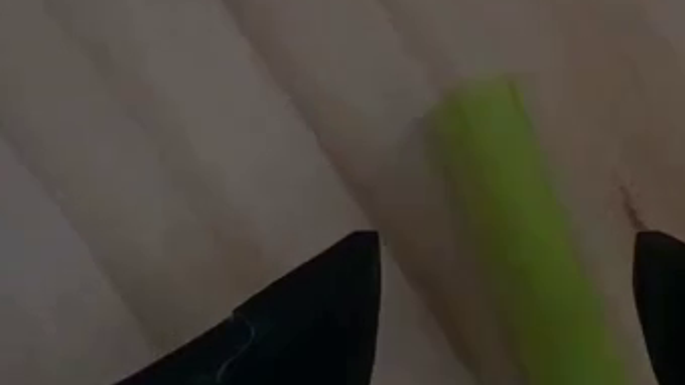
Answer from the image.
As far as I can tell, point x=450, y=166 is 15 cm from the camera.
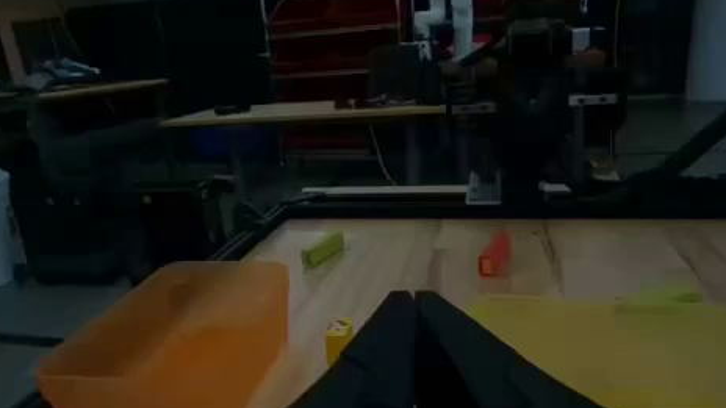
As far as I can tell, point x=174, y=294 is 49 cm from the camera.
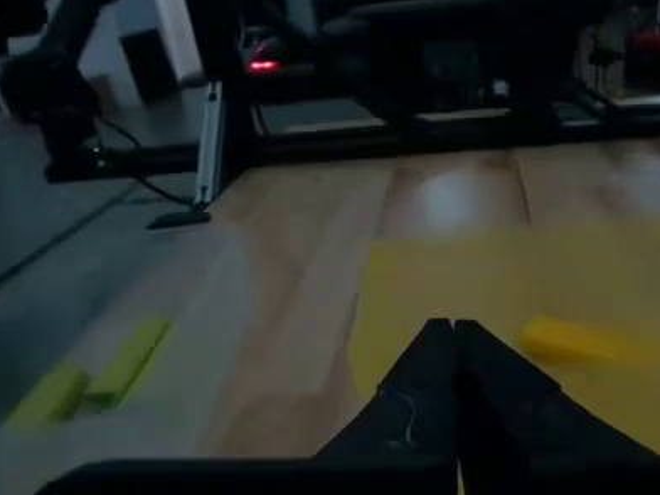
As far as I can tell, point x=332, y=229 is 50 cm from the camera.
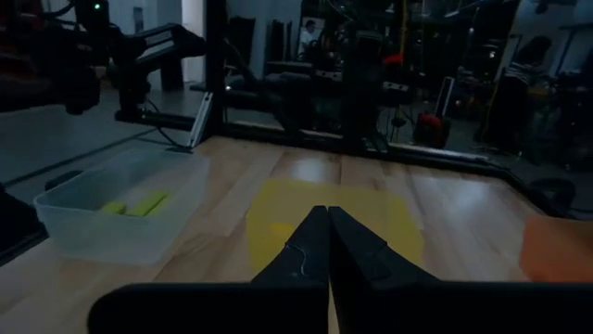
As far as I can tell, point x=180, y=140 is 72 cm from the camera.
